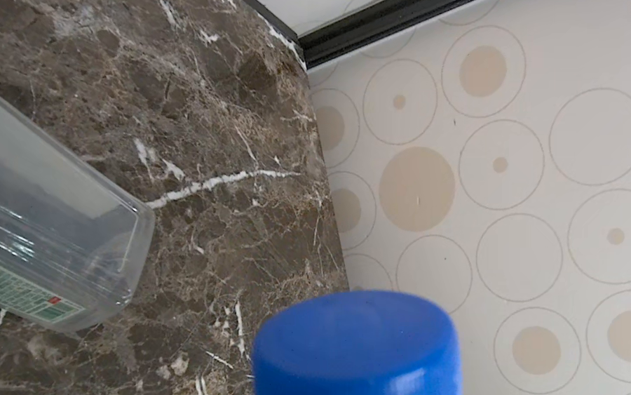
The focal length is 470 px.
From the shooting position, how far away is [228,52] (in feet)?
1.549

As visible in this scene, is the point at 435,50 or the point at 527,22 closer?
the point at 527,22

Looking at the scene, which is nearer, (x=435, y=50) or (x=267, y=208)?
(x=267, y=208)

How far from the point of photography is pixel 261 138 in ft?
1.594

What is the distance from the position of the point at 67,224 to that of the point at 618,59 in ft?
1.897

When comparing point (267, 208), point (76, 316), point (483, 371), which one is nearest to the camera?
point (76, 316)

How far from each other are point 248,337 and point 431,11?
45.0cm

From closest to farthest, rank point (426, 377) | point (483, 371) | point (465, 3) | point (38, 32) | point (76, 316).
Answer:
1. point (426, 377)
2. point (76, 316)
3. point (38, 32)
4. point (483, 371)
5. point (465, 3)

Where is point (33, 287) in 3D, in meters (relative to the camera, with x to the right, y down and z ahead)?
(-0.111, 0.035, 0.199)

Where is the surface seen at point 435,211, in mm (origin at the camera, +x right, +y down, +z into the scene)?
(160, 19, 617)

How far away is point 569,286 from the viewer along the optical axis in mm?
533

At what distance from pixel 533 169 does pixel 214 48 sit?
38.1 centimetres

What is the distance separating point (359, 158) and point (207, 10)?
0.279 metres

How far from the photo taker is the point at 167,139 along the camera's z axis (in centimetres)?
36.6

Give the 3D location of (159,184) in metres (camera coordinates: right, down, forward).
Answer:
(-0.105, -0.005, 0.345)

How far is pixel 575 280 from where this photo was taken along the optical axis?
531 mm

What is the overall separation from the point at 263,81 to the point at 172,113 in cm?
16.1

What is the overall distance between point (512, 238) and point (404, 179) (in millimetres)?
161

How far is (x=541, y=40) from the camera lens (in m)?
0.576

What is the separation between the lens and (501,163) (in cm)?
58.4

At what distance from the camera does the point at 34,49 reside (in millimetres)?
293

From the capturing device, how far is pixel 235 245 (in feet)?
1.314

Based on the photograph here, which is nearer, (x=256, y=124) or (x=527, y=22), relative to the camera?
(x=256, y=124)
